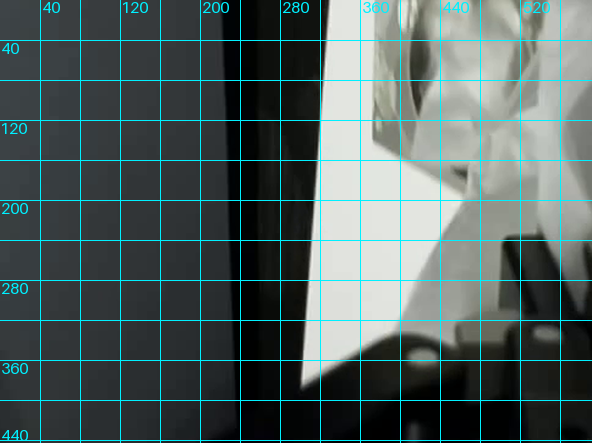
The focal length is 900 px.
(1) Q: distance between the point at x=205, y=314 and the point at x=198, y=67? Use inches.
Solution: 29.2 inches.
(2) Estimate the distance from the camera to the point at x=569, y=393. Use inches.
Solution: 4.1 inches.
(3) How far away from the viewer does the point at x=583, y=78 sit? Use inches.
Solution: 6.2 inches.
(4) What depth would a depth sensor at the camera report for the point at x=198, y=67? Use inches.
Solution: 75.1 inches.
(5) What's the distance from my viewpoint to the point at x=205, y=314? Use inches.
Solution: 93.9 inches.
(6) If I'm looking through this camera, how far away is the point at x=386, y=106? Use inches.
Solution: 15.5 inches.
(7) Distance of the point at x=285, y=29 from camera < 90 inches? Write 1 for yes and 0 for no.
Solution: 1
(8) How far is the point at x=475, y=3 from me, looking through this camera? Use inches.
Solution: 13.0 inches.
